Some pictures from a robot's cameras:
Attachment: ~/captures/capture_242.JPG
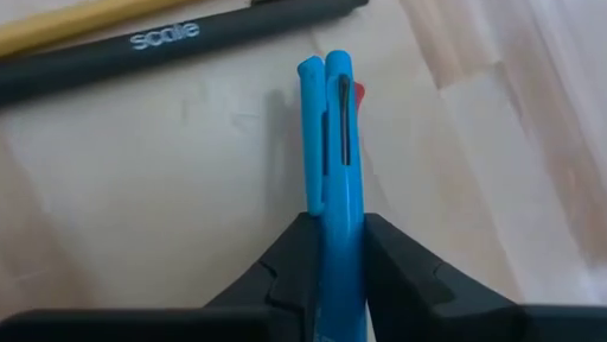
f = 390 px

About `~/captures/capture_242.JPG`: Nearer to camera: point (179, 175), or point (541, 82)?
point (179, 175)
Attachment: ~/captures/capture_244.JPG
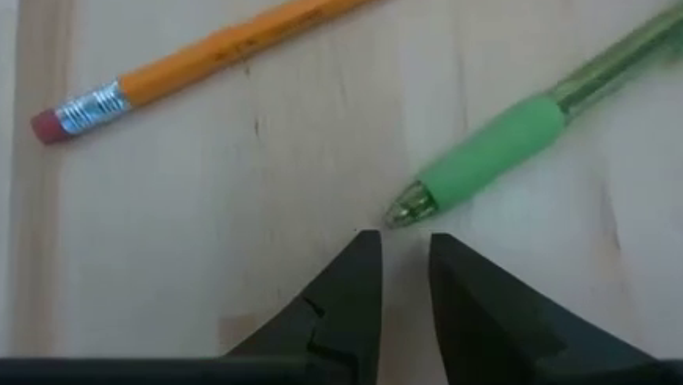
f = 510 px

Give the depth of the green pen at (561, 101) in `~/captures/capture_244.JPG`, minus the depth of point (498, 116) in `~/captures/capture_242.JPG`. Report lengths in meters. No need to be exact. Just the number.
-0.05
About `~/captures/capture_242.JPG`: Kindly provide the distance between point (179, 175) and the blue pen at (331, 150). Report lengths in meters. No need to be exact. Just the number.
0.04
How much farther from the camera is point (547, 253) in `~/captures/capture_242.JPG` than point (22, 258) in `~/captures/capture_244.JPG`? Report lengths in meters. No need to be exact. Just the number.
0.06
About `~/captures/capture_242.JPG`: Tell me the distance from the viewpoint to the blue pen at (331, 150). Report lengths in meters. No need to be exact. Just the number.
0.10
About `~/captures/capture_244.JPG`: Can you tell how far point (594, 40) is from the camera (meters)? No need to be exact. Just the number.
0.12
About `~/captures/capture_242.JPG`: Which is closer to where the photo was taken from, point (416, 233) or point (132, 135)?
point (132, 135)
